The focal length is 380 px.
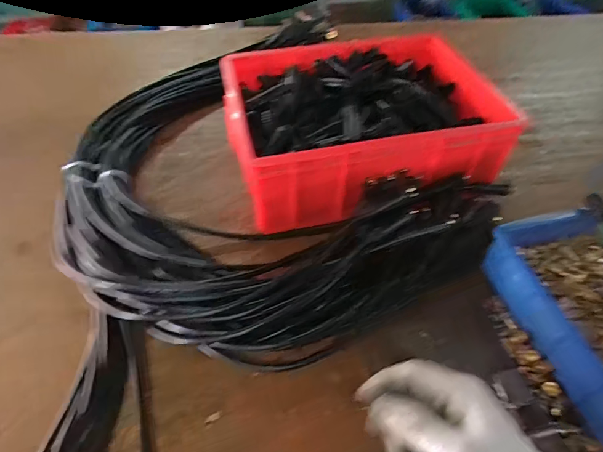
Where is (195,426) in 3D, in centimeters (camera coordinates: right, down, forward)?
(-11.4, 21.5, 40.7)

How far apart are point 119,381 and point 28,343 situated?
0.14 meters

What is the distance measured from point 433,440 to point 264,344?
22.0 cm

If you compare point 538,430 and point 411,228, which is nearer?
point 538,430

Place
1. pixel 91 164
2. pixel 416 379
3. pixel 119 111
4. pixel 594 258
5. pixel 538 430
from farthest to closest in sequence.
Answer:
pixel 119 111 → pixel 91 164 → pixel 594 258 → pixel 538 430 → pixel 416 379

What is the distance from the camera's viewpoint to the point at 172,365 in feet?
1.44

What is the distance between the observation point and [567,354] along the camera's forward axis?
387 millimetres

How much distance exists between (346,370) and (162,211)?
386mm

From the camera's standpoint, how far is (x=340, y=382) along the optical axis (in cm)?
43.1

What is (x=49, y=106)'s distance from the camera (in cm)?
73.5

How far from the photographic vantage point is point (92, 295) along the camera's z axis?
0.49 meters

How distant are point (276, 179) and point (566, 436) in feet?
1.40

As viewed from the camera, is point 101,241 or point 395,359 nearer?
point 395,359

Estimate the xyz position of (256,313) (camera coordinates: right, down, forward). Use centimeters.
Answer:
(-5.5, 10.8, 46.4)

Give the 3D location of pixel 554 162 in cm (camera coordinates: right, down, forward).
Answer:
(50.2, -12.5, 74.6)

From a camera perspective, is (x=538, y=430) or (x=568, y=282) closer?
(x=538, y=430)

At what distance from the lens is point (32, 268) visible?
1.690 feet

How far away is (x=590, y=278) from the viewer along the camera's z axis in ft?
1.48

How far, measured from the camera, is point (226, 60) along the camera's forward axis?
0.63 meters

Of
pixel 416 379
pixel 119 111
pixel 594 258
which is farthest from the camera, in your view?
pixel 119 111

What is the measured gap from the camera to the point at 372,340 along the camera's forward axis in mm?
445

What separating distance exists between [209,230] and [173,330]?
0.549 feet

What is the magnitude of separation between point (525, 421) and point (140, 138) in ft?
2.30
